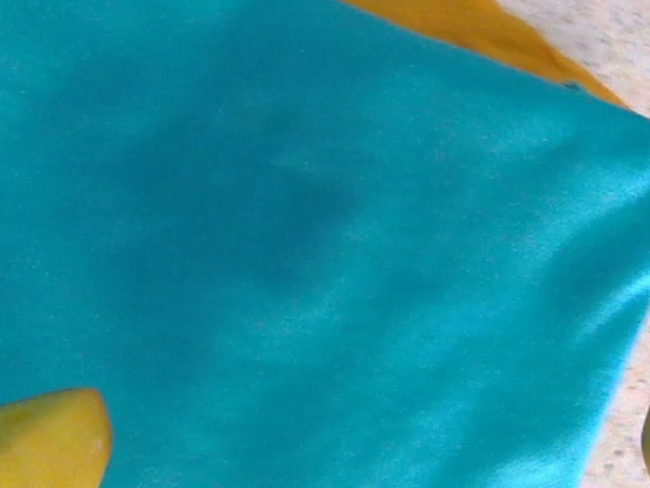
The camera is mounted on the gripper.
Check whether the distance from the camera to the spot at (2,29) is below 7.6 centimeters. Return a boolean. false
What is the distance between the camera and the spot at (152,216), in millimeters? 154
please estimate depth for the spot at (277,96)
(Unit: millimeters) 154
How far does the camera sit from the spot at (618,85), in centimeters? 22.1
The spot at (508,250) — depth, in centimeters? 15.4
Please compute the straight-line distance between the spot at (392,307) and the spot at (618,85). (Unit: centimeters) 15.3
